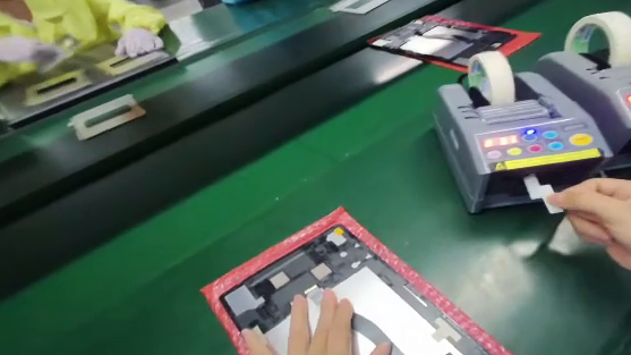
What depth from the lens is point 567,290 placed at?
303 millimetres

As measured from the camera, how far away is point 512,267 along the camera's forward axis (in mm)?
335

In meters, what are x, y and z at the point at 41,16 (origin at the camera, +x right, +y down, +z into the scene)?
(-0.758, -0.600, 1.082)

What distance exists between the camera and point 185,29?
182.63 inches

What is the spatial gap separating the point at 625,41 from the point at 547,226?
0.262 metres

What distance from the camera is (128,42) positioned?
950 mm

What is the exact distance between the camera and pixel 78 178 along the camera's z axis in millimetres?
641

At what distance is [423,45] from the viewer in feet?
2.199

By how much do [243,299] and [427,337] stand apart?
190mm

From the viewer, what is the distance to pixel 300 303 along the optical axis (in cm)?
35.9

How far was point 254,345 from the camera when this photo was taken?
1.112ft

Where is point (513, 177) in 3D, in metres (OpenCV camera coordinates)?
(0.179, 0.000, 0.298)

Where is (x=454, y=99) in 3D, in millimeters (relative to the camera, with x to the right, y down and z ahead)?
(147, -109, 351)

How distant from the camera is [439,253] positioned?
1.213 ft
